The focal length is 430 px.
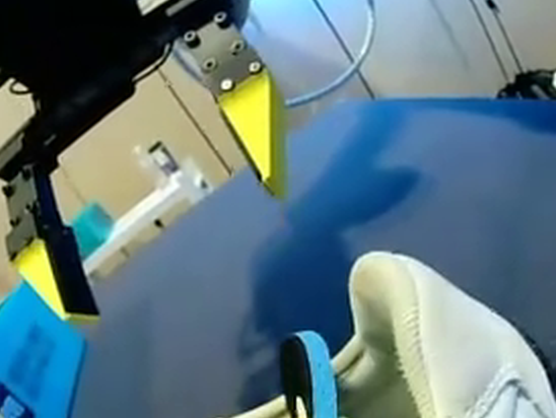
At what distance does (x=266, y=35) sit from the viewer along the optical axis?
6.297ft

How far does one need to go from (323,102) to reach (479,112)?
5.451 feet

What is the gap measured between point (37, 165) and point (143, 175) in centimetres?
204.8

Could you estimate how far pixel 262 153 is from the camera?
131 mm

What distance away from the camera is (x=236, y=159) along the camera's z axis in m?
2.19

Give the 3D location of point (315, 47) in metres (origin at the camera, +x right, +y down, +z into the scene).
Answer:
(0.165, -0.781, 1.966)

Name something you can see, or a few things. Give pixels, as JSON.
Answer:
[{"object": "blue insole", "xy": [317, 376]}]

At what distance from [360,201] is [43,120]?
1.084 feet

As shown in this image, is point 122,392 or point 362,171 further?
point 362,171

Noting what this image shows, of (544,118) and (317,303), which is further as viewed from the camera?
(544,118)

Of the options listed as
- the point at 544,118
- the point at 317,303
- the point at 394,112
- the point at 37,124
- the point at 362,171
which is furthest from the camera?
the point at 394,112

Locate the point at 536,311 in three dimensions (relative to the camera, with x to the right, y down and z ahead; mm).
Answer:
(137, 52, 194)

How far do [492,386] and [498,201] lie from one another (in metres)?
0.25

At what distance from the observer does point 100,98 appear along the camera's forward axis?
0.596 feet

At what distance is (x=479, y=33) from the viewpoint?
2.02 m

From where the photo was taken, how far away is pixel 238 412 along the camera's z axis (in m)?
0.27

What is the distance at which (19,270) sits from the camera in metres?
0.15

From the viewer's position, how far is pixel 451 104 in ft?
1.77
